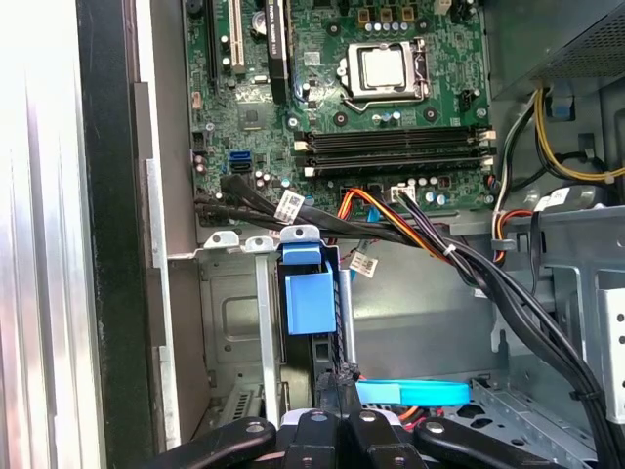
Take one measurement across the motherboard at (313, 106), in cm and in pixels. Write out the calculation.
Real size ≈ 24.6 cm
Edge pixels: (189, 106), (487, 106)
Size in pixels = 487 − 189 = 298 px
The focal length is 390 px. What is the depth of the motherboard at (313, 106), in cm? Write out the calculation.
Depth = focal length × real size / size in pixels = 390 × 24.6 / 298 = 32.2 cm
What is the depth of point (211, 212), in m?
0.28
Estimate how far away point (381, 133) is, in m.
0.31
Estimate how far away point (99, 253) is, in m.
0.15
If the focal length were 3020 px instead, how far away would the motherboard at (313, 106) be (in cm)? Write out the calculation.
Depth = focal length × real size / size in pixels = 3020 × 24.6 / 298 = 249.3 cm
